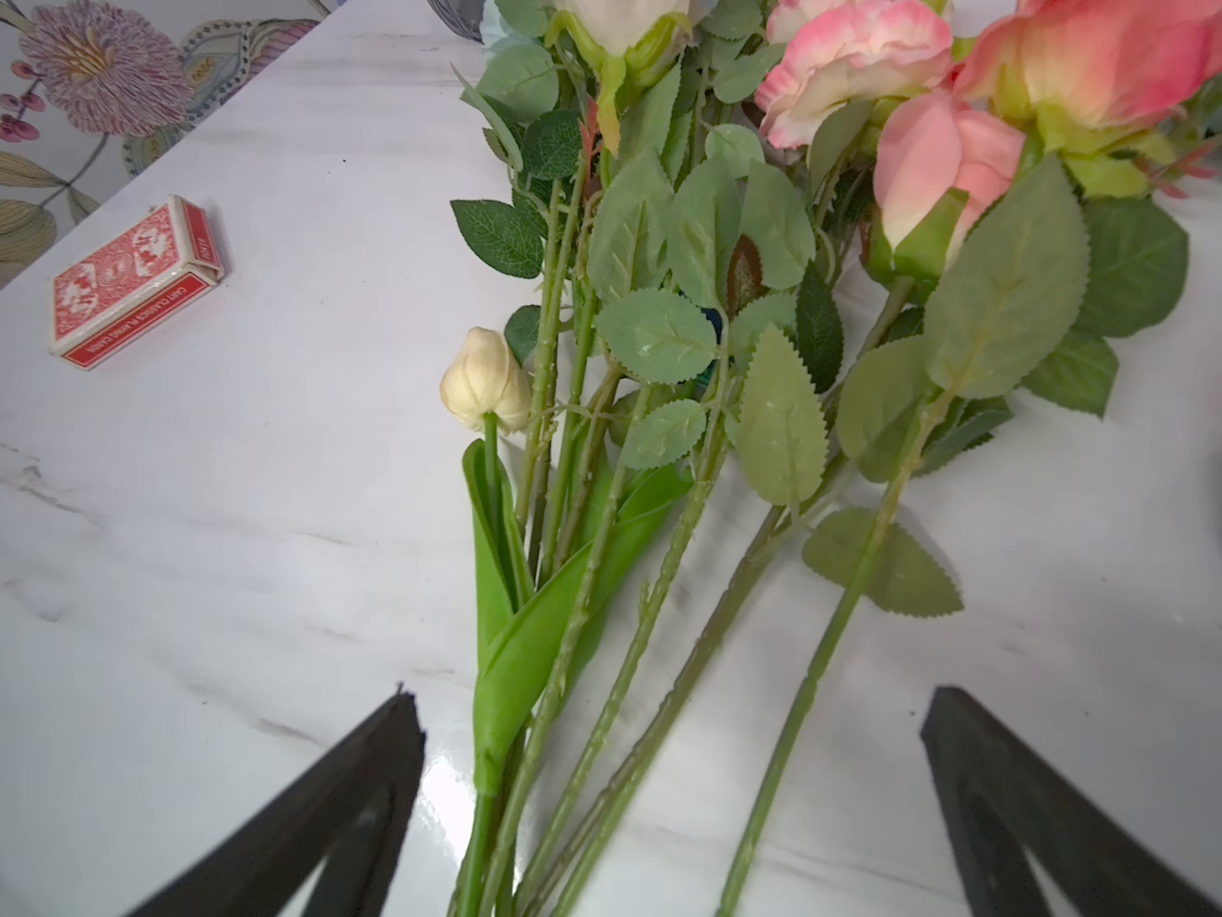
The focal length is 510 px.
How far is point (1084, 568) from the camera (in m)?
0.17
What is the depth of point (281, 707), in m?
0.21
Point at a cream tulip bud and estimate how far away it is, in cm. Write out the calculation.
Location: (483, 380)
Edge pixels: (443, 377), (530, 384)
Apparent size = √((530 - 443)² + (384 - 377)²) = 87 px
Actual size ≈ 3.5 cm
Distance from the camera = focal length · actual size / apparent size = 510 · 3.5 / 87 = 20.5 cm
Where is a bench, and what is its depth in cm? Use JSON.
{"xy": [192, 556], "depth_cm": 24.1}
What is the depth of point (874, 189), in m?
0.21
